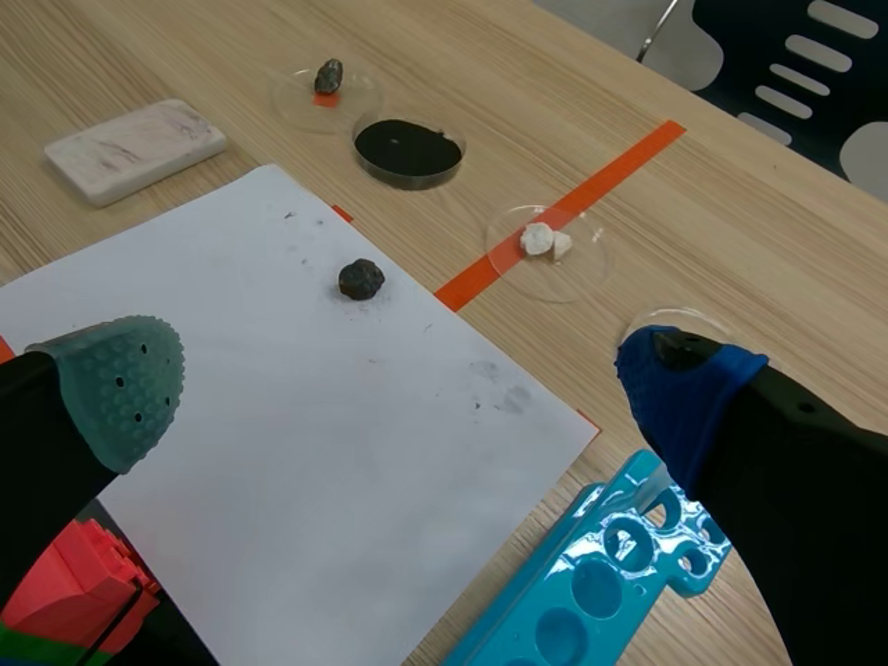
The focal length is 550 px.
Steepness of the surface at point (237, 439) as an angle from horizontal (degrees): 0 deg
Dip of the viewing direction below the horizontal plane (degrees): 56 deg
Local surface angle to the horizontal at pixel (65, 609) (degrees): 79 deg
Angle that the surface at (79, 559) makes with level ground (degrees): 30 deg
